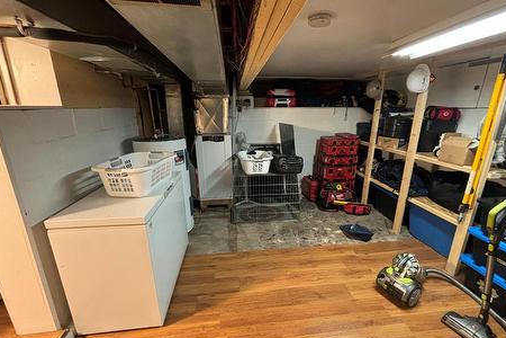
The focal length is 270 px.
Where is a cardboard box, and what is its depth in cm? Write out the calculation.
Pixel: (457, 149)
Edge pixels: (441, 145), (473, 152)
Apparent size = sqrt((473 - 441)^2 + (152 - 145)^2) = 33 px
Real size ≈ 29.5 cm
Distance = focal length * real size / apparent size = 270 * 29.5 / 33 = 241.4 cm
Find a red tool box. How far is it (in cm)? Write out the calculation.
Pixel: (336, 159)
Edge pixels: (315, 158), (357, 160)
Apparent size = sqrt((357 - 315)^2 + (160 - 158)^2) = 42 px
Real size ≈ 56.3 cm
Distance = focal length * real size / apparent size = 270 * 56.3 / 42 = 361.9 cm
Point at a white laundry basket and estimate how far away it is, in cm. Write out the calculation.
Pixel: (135, 172)
Edge pixels: (101, 180), (172, 166)
Apparent size = sqrt((172 - 101)^2 + (180 - 166)^2) = 72 px
Real size ≈ 52.5 cm
Distance = focal length * real size / apparent size = 270 * 52.5 / 72 = 196.9 cm
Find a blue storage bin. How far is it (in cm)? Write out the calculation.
Pixel: (431, 230)
Edge pixels: (409, 211), (450, 247)
Apparent size = sqrt((450 - 409)^2 + (247 - 211)^2) = 55 px
Real size ≈ 54.7 cm
Distance = focal length * real size / apparent size = 270 * 54.7 / 55 = 268.5 cm
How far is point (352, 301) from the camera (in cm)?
215.2
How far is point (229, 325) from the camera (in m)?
1.98
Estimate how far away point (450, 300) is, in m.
2.15
